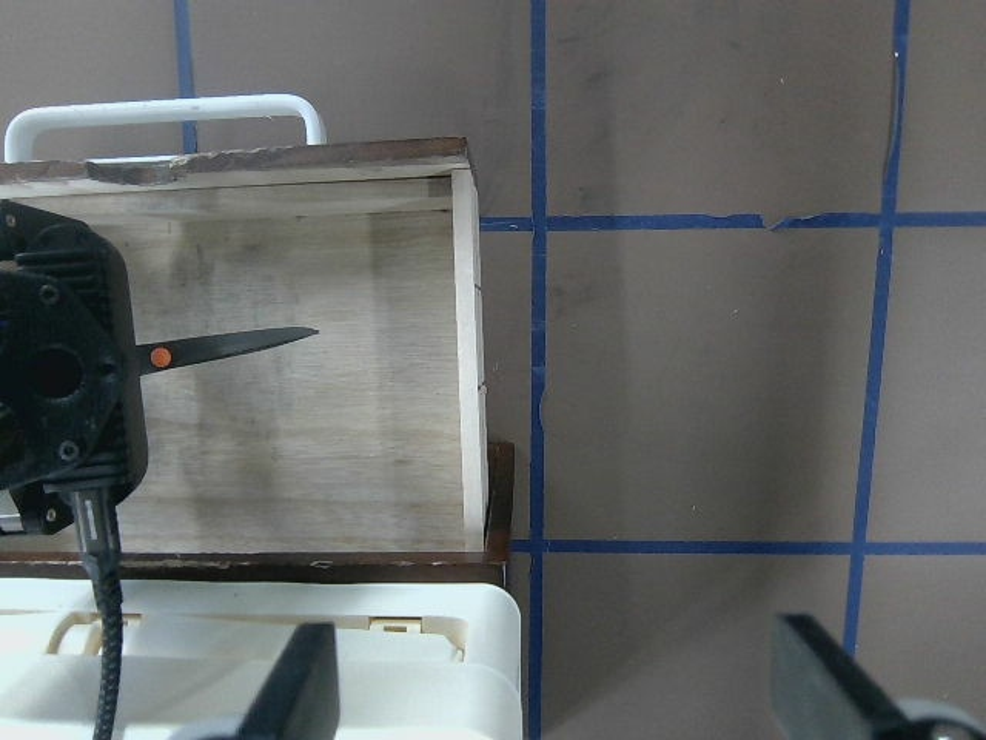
What's the fingertip-to-target distance if the target is the white bar handle? 14.7 in away.
